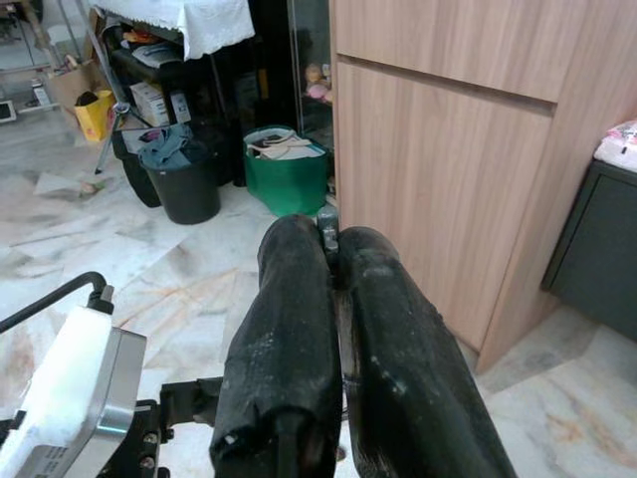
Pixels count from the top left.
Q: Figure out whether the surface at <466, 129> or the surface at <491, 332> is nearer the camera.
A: surface at <466, 129>
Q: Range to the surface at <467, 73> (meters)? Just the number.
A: 0.729
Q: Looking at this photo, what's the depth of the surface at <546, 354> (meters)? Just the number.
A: 1.067
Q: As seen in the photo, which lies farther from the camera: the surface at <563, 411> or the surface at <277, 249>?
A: surface at <563, 411>
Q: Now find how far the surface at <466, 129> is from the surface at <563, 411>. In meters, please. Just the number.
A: 0.716
